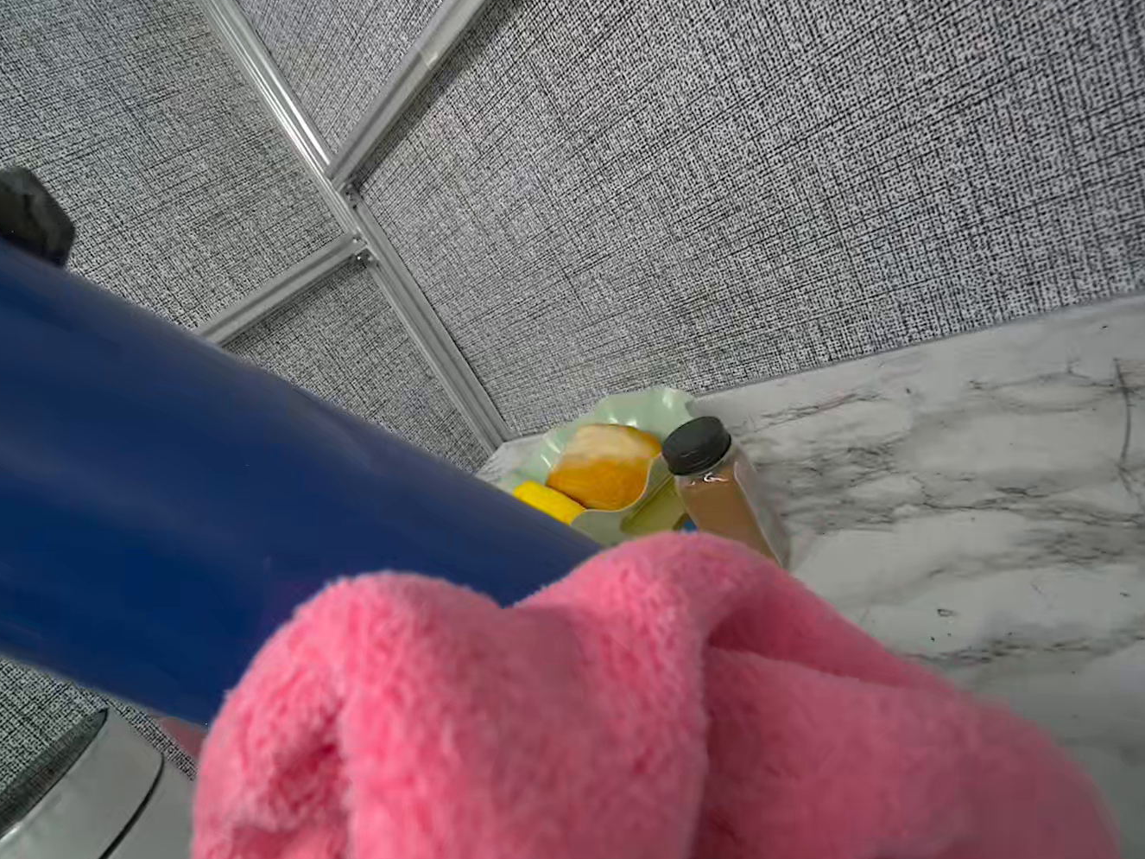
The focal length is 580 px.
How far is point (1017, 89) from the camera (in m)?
0.397
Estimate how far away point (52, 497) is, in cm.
9.2
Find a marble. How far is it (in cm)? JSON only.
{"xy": [1056, 491], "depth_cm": 32.5}
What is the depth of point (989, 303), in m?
0.471
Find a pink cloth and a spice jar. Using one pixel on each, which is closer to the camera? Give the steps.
Pink cloth: at (439, 714), depth ≈ 5.4 cm
Spice jar: at (716, 480), depth ≈ 36.8 cm
Comparison: 5.4 < 36.8
Answer: pink cloth
